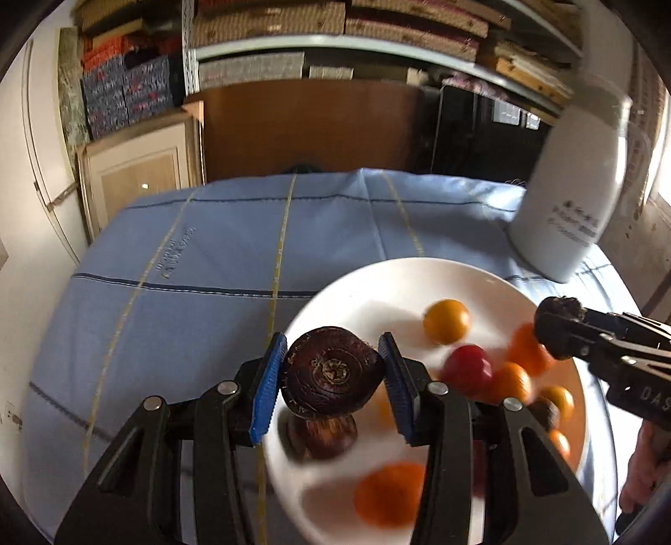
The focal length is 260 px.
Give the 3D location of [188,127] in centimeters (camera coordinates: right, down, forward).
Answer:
(-50.6, -52.3, 69.3)

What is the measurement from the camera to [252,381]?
0.271 ft

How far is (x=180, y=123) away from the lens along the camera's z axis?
2.224ft

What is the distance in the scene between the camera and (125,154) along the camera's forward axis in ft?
2.220

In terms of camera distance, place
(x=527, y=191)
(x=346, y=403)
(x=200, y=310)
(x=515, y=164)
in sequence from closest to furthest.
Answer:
(x=346, y=403), (x=200, y=310), (x=527, y=191), (x=515, y=164)

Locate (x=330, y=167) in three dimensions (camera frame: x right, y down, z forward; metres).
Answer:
(-0.004, -0.412, 0.922)

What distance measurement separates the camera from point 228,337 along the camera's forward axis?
0.643 ft

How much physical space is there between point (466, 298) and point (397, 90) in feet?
2.906

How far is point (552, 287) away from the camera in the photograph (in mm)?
256

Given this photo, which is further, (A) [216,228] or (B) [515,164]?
(B) [515,164]

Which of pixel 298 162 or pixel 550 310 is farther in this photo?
pixel 298 162

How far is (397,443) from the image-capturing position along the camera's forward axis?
13.9 cm

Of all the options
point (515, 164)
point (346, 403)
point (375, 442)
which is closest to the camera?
point (346, 403)

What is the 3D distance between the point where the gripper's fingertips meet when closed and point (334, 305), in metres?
0.059

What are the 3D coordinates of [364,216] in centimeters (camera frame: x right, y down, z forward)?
(4.2, -7.7, 32.4)

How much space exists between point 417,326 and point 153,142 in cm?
102.5

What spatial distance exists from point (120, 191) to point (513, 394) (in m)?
1.226

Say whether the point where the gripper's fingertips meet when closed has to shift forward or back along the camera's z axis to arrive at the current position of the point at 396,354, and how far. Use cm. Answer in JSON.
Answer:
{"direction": "back", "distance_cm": 3.1}

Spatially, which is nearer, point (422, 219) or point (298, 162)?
point (422, 219)

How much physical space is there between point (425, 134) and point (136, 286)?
103.0 cm

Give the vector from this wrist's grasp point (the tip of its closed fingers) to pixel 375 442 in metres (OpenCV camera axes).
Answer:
(0.029, 0.073, 0.010)

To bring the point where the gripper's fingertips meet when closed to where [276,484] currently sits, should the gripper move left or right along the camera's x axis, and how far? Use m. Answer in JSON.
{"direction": "left", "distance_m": 0.027}

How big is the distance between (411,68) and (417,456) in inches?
44.93

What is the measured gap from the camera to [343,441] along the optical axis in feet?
0.402

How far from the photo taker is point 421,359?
18.6 cm

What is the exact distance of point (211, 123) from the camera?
2.432 feet

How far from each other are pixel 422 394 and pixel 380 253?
21.3 cm
